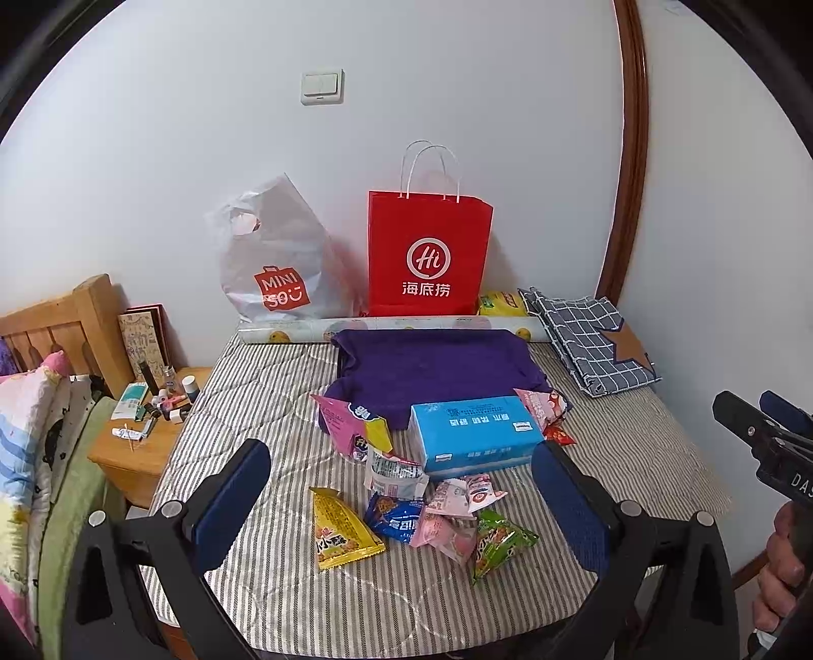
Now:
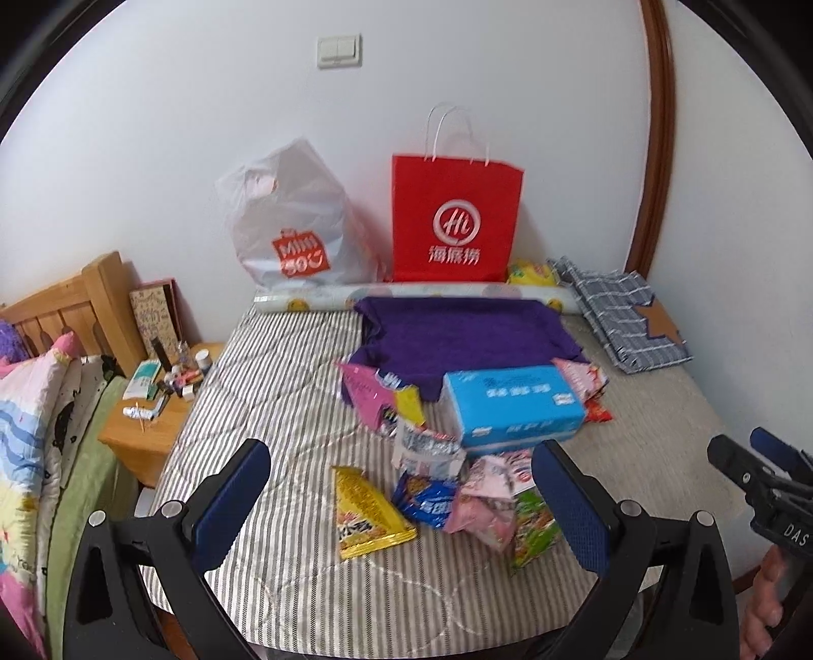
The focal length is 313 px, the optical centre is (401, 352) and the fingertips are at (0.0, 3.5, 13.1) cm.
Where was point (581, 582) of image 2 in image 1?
[540, 590]
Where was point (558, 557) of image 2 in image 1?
[516, 568]
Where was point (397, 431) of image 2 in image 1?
[367, 457]
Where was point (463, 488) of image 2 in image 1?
[427, 508]
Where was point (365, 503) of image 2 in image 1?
[339, 519]
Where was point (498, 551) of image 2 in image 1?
[460, 563]
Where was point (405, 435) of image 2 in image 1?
[374, 461]
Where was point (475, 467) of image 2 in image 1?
[439, 489]
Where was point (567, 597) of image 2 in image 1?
[526, 604]
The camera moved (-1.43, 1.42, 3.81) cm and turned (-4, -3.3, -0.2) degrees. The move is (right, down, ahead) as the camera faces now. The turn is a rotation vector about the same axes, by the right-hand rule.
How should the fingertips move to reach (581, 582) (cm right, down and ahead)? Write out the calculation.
Match in image 1: (540, 590)
Lens distortion: too large to triangulate
Depth by eye: about 20.4 cm
Right of the camera: about 17.5 cm
Down from the camera: about 22.3 cm
Offset = (right, down, depth) - fingertips = (17.5, 22.3, 20.4) - (0.0, 3.5, 13.1) = (17.5, 18.8, 7.3) cm
Is that point where the fingertips would close? no
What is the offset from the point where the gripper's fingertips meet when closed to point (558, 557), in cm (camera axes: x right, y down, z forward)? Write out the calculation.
Match in image 1: (516, 568)
Lens distortion: too large to triangulate
Depth by eye: about 23.0 cm
Right of the camera: about 15.3 cm
Down from the camera: about 20.1 cm
Offset = (right, down, depth) - fingertips = (15.3, 20.1, 23.0) - (0.0, 3.5, 13.1) = (15.3, 16.6, 9.9) cm
Is that point where the fingertips would close? no
